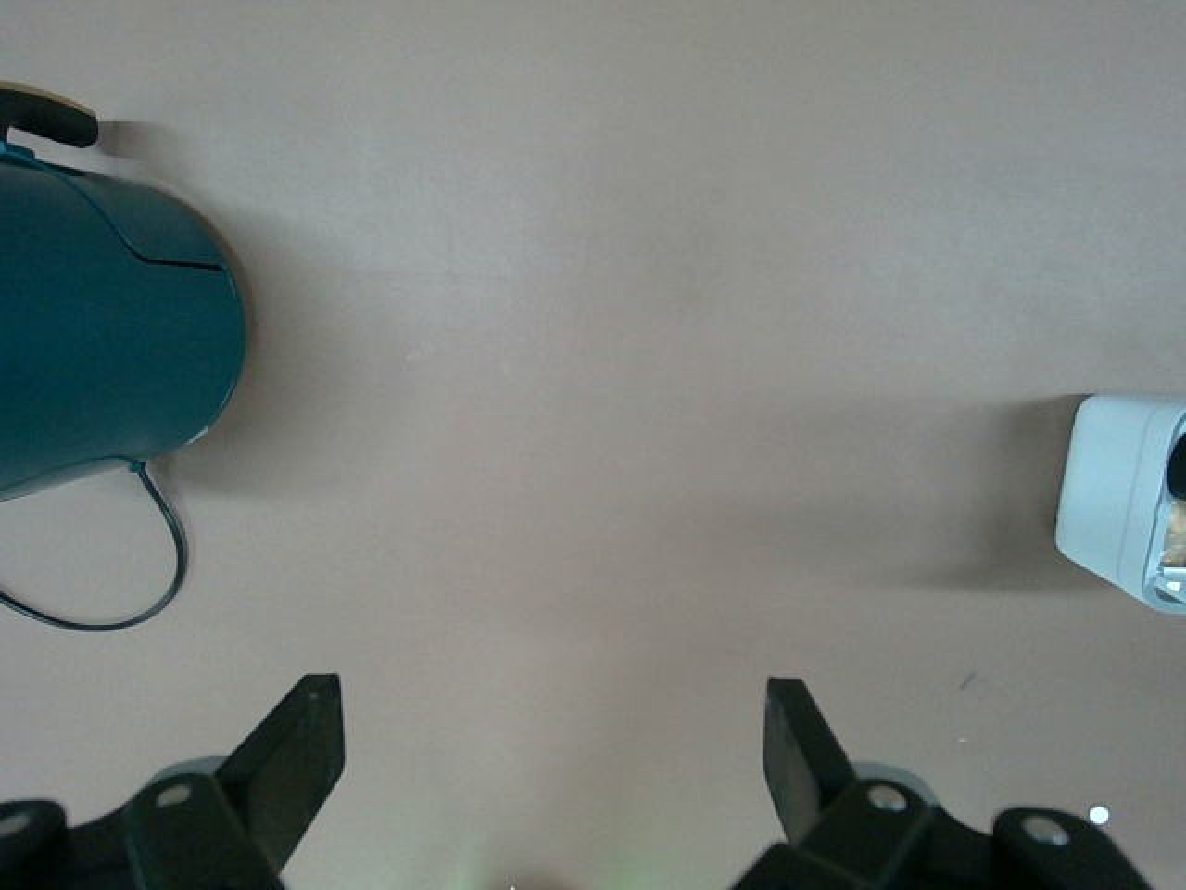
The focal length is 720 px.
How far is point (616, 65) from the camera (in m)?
0.558
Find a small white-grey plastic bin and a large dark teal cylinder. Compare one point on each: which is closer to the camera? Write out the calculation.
Small white-grey plastic bin: at (1122, 492), depth: about 52.0 cm
Large dark teal cylinder: at (102, 334), depth: about 45.6 cm
Depths: 45.6 < 52.0
Closer: large dark teal cylinder
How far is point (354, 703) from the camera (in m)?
0.669
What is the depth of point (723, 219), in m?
0.577
